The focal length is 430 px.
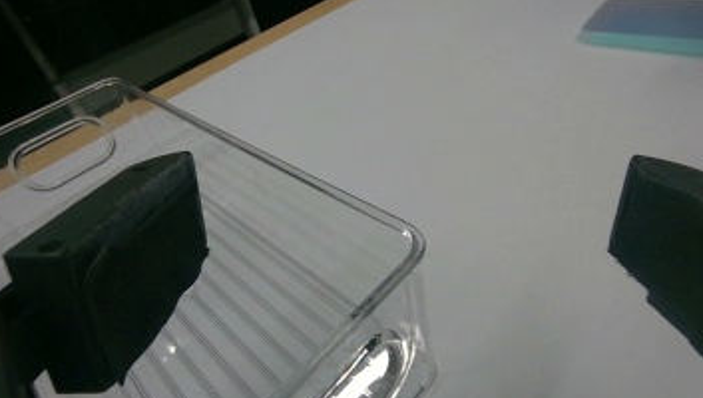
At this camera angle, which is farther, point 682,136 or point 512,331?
point 682,136

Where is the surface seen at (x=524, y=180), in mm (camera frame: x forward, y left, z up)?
(237, -97, 11)

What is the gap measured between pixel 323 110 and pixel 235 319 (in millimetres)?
189

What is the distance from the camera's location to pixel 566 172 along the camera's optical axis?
23.5 centimetres

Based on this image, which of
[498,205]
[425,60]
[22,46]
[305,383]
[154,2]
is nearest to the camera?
[305,383]

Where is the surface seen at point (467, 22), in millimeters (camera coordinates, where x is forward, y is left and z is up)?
(423, -116, 177)

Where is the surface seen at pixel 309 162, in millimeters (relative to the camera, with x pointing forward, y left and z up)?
(295, 28, 25)

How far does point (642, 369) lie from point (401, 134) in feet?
0.633

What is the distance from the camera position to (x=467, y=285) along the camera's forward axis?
0.639 feet

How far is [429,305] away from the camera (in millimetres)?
191

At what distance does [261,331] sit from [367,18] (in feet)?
1.306

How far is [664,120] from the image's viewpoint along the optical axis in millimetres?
249

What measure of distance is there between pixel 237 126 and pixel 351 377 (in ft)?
0.886

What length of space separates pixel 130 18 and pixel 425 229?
1.690 m

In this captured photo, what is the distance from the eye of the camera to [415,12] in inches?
18.71

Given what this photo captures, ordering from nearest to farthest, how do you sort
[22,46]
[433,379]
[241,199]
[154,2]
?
1. [433,379]
2. [241,199]
3. [22,46]
4. [154,2]

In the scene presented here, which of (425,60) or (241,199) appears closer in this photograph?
(241,199)

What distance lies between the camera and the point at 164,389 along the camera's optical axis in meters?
0.189

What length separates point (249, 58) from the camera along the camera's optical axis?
0.463 metres

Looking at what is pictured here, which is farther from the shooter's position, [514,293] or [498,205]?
[498,205]

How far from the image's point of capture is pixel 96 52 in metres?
1.513

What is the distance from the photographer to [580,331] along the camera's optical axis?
16.7cm

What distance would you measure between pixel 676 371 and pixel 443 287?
0.298 ft
